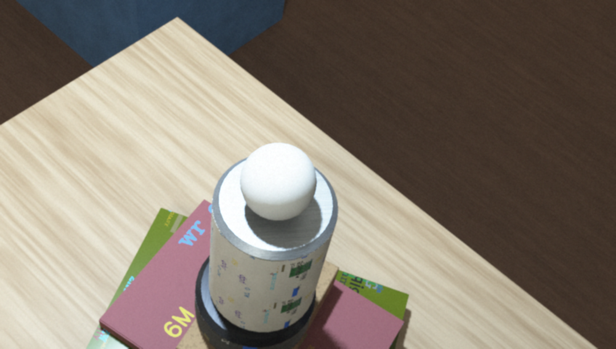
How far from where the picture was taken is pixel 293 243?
1.366 ft

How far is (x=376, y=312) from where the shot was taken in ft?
1.94

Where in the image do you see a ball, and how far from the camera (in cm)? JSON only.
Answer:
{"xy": [278, 182], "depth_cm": 39.2}

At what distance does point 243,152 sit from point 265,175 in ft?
1.05

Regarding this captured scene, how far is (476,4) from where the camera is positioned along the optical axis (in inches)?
90.47

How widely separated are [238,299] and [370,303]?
0.538ft

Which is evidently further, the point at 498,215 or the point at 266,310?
the point at 498,215

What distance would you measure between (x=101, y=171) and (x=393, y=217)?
0.887ft

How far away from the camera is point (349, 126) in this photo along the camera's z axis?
1957 millimetres

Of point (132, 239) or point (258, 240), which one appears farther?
point (132, 239)

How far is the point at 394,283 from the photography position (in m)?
0.65

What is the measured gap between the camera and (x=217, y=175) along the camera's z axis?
27.15 inches

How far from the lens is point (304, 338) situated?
572 millimetres

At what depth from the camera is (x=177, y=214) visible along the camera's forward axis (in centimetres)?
63.3

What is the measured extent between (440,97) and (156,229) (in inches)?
60.60

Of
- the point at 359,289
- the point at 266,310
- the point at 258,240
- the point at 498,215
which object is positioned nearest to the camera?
the point at 258,240

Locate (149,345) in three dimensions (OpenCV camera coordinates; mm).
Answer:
(-118, 127, 554)

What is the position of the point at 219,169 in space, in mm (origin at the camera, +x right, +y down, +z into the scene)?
(-83, -4, 693)
